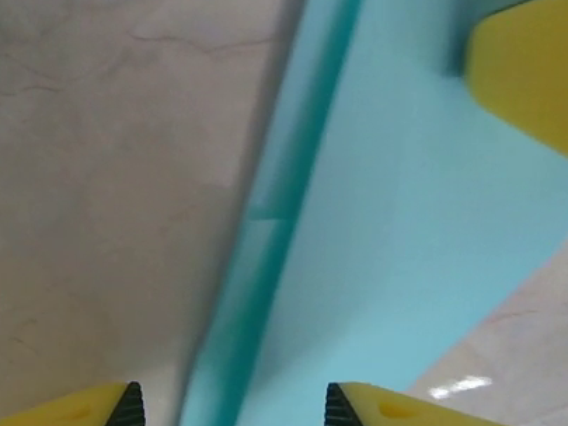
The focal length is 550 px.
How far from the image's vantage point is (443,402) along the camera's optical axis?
146 mm

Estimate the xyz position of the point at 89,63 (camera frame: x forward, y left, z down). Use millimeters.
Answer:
(78, 29, -22)

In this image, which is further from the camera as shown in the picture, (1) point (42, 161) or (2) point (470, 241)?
(2) point (470, 241)

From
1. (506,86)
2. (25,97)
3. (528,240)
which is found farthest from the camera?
(528,240)

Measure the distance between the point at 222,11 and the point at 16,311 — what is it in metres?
0.058

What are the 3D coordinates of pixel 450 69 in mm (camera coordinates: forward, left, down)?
(112, -33, -29)

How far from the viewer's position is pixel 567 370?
17.1cm

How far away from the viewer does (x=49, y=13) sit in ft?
0.240

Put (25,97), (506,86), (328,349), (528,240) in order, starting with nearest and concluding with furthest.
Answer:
(25,97) → (506,86) → (328,349) → (528,240)

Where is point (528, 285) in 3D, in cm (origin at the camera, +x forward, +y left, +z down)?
(14.8, -6.2, 1.8)

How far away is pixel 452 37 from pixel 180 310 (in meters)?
0.074

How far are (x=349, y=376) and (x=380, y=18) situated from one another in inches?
2.99

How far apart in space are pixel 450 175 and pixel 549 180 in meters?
0.033

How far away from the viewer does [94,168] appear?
0.272 feet

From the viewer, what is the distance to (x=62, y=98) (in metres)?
0.077

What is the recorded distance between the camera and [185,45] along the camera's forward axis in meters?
0.084

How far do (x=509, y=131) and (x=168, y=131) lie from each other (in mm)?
79

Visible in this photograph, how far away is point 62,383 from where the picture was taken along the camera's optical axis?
91 millimetres

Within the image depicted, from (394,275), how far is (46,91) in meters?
0.080

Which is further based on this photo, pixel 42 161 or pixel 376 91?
pixel 376 91

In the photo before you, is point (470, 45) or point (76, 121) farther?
point (470, 45)

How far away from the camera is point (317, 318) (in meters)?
0.115

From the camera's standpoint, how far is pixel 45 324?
0.284 ft
